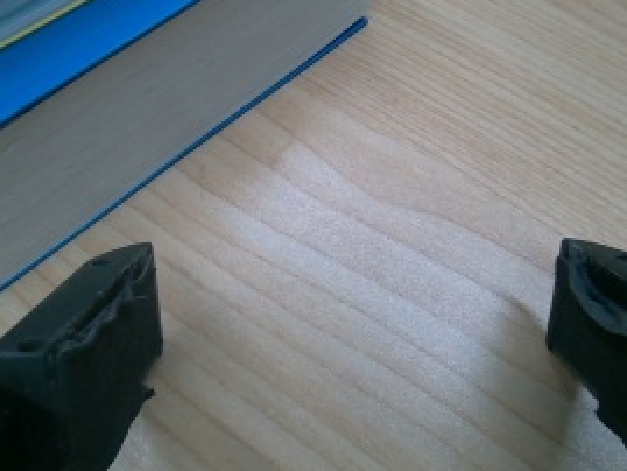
* **the spot at (241, 236) distance from viewpoint:** 4.5 inches
* **the spot at (339, 430)/the spot at (220, 176) farther from lens:** the spot at (220, 176)
* **lens-to-spot at (152, 143) distance:** 4.5 inches
